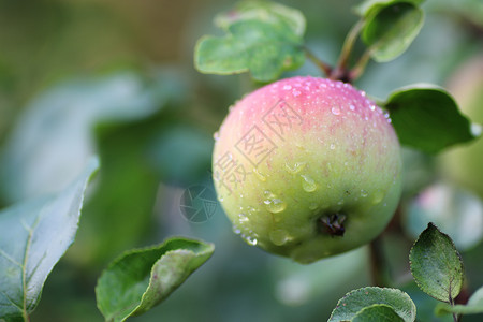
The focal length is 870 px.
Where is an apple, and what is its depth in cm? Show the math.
Pixel: (307, 169)
Edges: (215, 147), (399, 188)
Size in pixels = √((399 - 215)² + (188 - 147)²) = 189 px
Actual size ≈ 6.6 cm
Distance from the camera = focal length × actual size / size in pixels = 870 × 6.6 / 189 = 30.4 cm
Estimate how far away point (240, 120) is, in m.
0.312
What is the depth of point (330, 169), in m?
0.295
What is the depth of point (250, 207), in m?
0.303
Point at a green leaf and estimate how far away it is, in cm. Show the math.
Pixel: (251, 48)
Edges: (194, 55), (303, 42)
Size in pixels = √((303 - 194)² + (55 - 42)²) = 110 px
Actual size ≈ 4.3 cm
Distance from the camera = focal length × actual size / size in pixels = 870 × 4.3 / 110 = 34.0 cm
